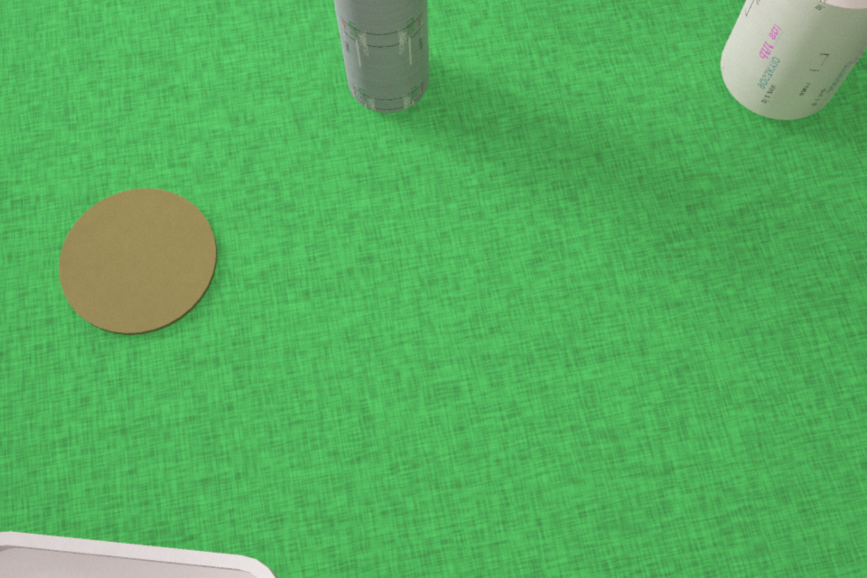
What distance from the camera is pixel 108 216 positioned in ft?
1.934

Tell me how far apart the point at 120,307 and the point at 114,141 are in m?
0.116

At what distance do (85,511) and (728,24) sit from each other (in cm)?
50.2

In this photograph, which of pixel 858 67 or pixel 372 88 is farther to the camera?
pixel 858 67

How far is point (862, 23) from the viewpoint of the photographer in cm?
51.4

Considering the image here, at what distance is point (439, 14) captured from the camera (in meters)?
0.644

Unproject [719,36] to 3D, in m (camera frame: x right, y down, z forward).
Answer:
(0.189, -0.167, 0.636)

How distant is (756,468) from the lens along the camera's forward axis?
53.5 centimetres

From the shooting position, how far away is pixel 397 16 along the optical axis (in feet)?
1.717

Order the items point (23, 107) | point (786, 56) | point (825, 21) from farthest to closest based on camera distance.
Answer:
point (23, 107) → point (786, 56) → point (825, 21)

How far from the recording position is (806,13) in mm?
515

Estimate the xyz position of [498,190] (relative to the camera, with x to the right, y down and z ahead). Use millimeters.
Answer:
(41, -62, 597)

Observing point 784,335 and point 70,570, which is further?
point 784,335

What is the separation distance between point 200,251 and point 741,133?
346 mm

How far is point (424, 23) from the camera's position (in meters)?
0.552

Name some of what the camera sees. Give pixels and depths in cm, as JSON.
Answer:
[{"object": "coaster", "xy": [137, 261], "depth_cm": 57.9}]

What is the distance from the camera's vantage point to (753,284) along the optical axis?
57.4 cm

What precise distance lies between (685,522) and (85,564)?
0.326 m
